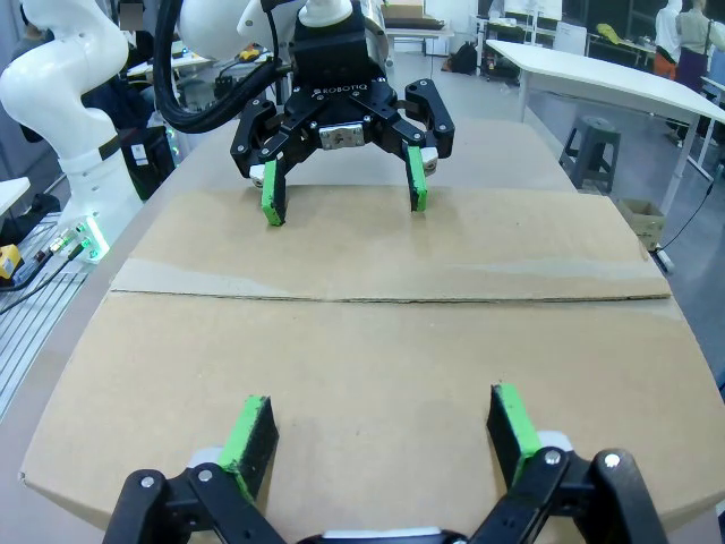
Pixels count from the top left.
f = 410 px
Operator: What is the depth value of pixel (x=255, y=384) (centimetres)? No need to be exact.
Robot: Around 17cm
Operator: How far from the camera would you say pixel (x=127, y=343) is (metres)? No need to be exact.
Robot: Around 0.19m
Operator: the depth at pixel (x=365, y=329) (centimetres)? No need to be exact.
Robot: Around 19cm
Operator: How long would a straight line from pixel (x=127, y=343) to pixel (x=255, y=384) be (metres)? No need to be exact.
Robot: Around 0.08m
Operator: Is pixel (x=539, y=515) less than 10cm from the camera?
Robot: Yes
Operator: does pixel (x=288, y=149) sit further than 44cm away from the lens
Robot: No
